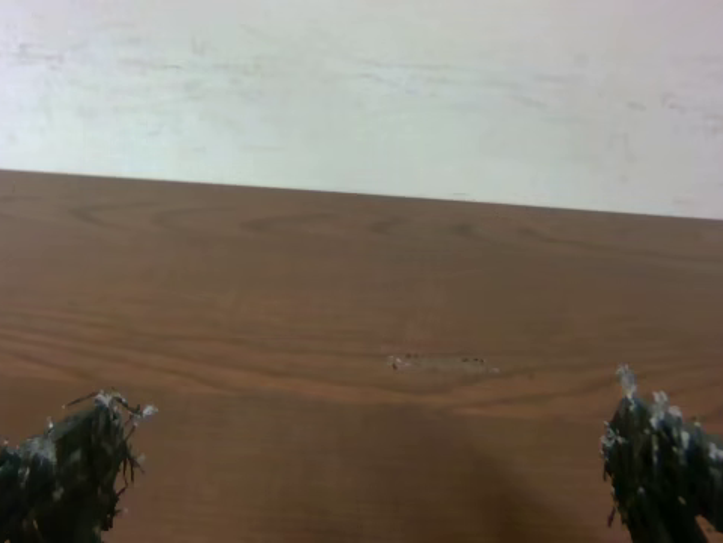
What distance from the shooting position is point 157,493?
0.261 m

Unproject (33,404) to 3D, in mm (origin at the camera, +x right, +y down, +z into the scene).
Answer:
(-209, 85, 305)

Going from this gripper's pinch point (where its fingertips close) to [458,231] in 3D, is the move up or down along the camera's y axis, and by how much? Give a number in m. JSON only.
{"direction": "up", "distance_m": 0.079}

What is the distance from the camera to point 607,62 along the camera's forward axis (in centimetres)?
53.0

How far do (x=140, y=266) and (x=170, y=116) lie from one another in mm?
223

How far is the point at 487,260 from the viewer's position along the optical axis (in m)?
0.496

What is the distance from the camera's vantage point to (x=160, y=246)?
1.579 feet

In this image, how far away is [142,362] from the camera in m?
0.344

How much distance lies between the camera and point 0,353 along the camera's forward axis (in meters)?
0.342

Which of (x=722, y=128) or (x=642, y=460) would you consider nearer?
(x=642, y=460)

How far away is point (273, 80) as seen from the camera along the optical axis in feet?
1.817

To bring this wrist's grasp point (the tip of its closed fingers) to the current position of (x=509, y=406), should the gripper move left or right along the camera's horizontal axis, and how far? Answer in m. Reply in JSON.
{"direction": "right", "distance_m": 0.102}

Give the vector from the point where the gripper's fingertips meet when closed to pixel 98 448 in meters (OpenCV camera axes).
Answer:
(-0.046, -0.002, -0.008)

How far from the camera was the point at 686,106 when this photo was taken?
0.548 metres

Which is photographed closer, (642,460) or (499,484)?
(642,460)

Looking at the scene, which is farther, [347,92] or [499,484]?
[347,92]

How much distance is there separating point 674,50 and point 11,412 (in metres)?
0.678

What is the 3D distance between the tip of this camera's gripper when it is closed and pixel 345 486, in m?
0.197

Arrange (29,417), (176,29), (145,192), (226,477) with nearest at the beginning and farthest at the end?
1. (226,477)
2. (29,417)
3. (176,29)
4. (145,192)

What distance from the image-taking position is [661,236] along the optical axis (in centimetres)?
56.6

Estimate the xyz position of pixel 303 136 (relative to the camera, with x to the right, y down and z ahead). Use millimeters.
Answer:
(-70, -162, 584)

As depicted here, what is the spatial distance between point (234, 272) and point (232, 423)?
0.588 ft

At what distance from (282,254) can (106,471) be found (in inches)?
15.71

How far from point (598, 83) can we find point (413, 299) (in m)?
0.336

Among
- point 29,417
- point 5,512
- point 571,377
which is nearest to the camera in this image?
point 5,512

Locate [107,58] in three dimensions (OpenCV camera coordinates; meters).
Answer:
(-0.291, -0.244, 0.549)

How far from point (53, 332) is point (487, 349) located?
331mm
